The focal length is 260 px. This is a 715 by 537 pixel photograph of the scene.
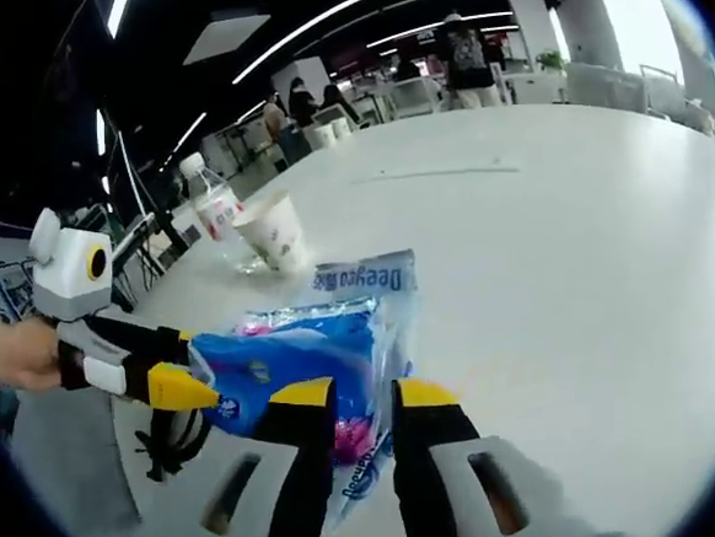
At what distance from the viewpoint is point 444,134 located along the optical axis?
1.734 feet

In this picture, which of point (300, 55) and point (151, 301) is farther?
point (300, 55)

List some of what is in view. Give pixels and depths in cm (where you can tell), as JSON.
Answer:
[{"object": "cable", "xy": [168, 444]}, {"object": "tissue pack", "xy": [288, 360], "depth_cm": 14.3}, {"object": "white table", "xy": [546, 211], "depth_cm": 20.4}]

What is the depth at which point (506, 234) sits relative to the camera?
205mm

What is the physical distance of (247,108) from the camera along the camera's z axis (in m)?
4.46

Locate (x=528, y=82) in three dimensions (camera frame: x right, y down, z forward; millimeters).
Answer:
(1745, -1901, 1699)

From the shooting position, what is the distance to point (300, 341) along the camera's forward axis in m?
0.14

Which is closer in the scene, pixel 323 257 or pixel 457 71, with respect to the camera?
pixel 323 257

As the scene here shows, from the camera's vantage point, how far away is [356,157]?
0.60m

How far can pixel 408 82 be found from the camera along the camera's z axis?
205.0cm

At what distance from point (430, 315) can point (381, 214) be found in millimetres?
177

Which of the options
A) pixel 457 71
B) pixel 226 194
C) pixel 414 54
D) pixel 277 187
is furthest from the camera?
pixel 414 54

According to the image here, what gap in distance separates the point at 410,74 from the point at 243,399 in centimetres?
286.7

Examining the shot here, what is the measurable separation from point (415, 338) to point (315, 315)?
0.08 metres

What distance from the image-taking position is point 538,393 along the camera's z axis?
0.336 ft

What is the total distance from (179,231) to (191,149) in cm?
388.5

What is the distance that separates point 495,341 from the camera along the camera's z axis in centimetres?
13.9

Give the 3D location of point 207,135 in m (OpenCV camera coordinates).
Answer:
(-3.145, -2.752, 4.226)
